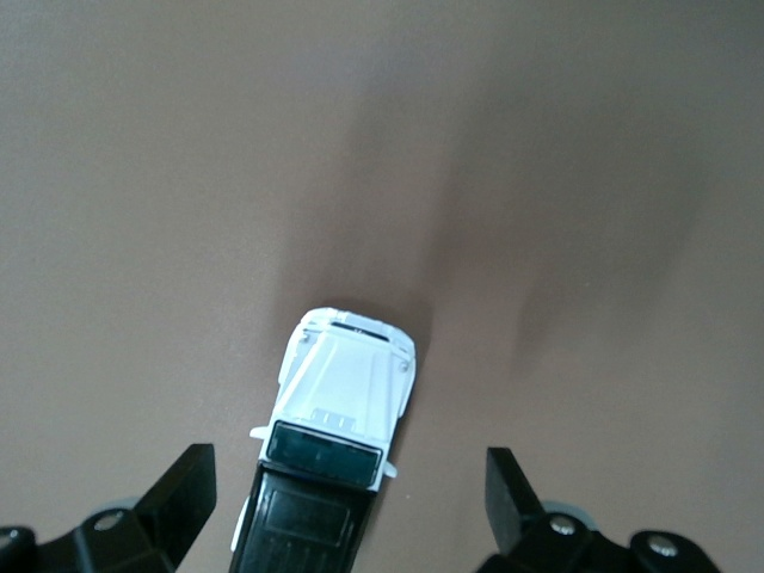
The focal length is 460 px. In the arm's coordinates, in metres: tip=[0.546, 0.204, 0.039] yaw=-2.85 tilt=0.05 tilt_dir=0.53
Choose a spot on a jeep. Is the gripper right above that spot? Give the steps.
Jeep: at (336, 443)
Where the gripper would land: (354, 456)
Offset right in the image ≈ -0.007 m
Offset up in the image ≈ 0.005 m
Image right, in the arm's axes = (cos(yaw), sin(yaw)) = (cos(-2.85), sin(-2.85)) = (-0.958, -0.287)
Image up, in the arm's axes = (-sin(yaw), cos(yaw)) = (0.287, -0.958)
Move = offset right × image right + offset up × image up = -0.007 × (-0.958, -0.287) + 0.005 × (0.287, -0.958) = (0.008, -0.003) m
New position = tip + move = (0.546, 0.204) + (0.008, -0.003) = (0.554, 0.201) m
Distance to move = √(0.008² + (-0.003)²) = 0.009 m
Lined up (within 0.02 m)? 0.009 < 0.02, so yes
